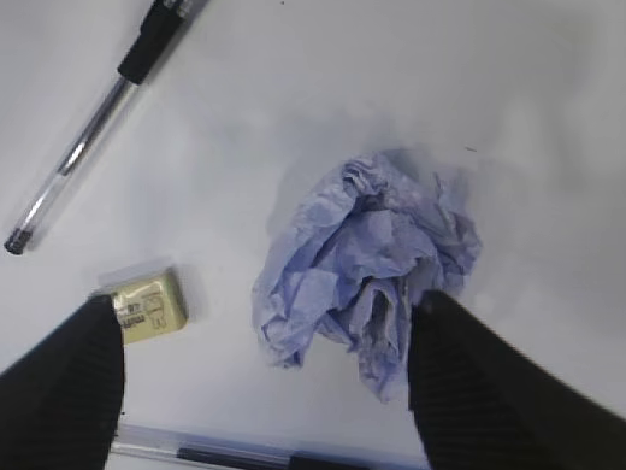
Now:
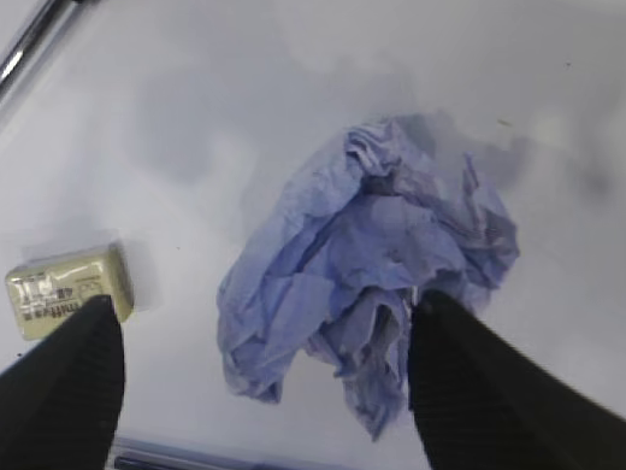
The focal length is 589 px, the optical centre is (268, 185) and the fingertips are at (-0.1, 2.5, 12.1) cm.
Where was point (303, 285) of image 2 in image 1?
[315, 276]
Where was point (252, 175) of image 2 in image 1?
[275, 208]
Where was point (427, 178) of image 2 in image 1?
[409, 194]
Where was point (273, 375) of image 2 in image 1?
[296, 345]
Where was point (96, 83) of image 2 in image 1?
[153, 144]
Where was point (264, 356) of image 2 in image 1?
[287, 330]
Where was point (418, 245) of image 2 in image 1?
[401, 242]
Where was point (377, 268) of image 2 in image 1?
[372, 263]
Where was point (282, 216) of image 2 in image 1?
[295, 227]
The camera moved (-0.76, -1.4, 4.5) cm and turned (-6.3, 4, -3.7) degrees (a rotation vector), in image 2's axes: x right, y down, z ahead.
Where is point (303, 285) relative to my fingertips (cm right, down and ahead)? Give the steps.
Same point in image 1: (315, 276)
Lens distortion: small
With the camera's turn undone = (315, 276) rotated by (6.3, -4, 3.7) degrees = (270, 212)
Disparity in y = 212 − 285 = -73 px
Pixels from centre = 212 − 185 = 27 px
Depth = (focal length × move down − pixels from centre × move ahead) ÷ disparity = (589 × (-1.4) − 27 × 4.5) ÷ (-73) = (-824.6 − 121.5) ÷ (-73) = -946.1 ÷ (-73) = 13.0 cm
Right of the camera = (x − centre x) × depth ÷ focal length = (303 − 268) × 13.0 ÷ 589 = 0.8 cm
Down from the camera = (y − centre y) × depth ÷ focal length = (285 − 185) × 13.0 ÷ 589 = 2.2 cm
Offset = (right, down, depth) − fingertips = (0.8, 2.2, 13.0) − (-0.1, 2.5, 12.1) = (0.9, -0.3, 0.9) cm
Is that point where the fingertips would close? maybe
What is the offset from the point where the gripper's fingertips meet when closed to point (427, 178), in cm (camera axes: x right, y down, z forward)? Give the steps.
Same point in image 1: (409, 194)
Lens distortion: small
With the camera's turn undone = (409, 194) rotated by (6.3, -4, 3.7) degrees = (368, 137)
Disparity in x = 368 − 427 = -59 px
Pixels from centre = 368 − 268 = 100 px
Depth = (focal length × move right − pixels from centre × move ahead) ÷ disparity = (589 × (-0.76) − 100 × 4.5) ÷ (-59) = (-447.64 − 450) ÷ (-59) = -897.64 ÷ (-59) = 15.2 cm
Right of the camera = (x − centre x) × depth ÷ focal length = (427 − 268) × 15.2 ÷ 589 = 4.1 cm
Down from the camera = (y − centre y) × depth ÷ focal length = (178 − 185) × 15.2 ÷ 589 = -0.2 cm
Offset = (right, down, depth) − fingertips = (4.1, -0.2, 15.2) − (-0.1, 2.5, 12.1) = (4.2, -2.7, 3.1) cm
Is that point where the fingertips would close? no
